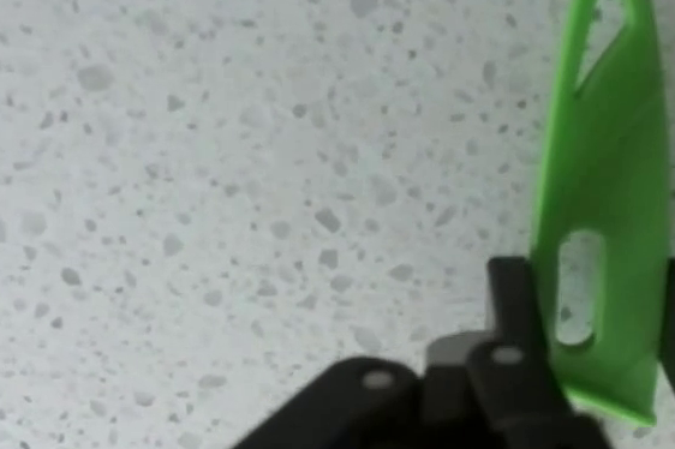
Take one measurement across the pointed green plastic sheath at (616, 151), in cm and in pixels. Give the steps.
Physical span ≈ 2.2 cm
Edge pixels: (545, 145), (666, 156)
Apparent span = sqrt((666 - 545)^2 + (156 - 145)^2) = 121 px
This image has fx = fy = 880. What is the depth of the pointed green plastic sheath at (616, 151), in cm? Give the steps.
Depth = focal length * physical span / apparent span = 880 * 2.2 / 121 = 16.0 cm
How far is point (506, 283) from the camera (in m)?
0.156
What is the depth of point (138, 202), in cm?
16.9
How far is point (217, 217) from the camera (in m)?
0.171
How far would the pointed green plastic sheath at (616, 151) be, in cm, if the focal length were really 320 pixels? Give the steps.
Depth = focal length * physical span / apparent span = 320 * 2.2 / 121 = 5.8 cm
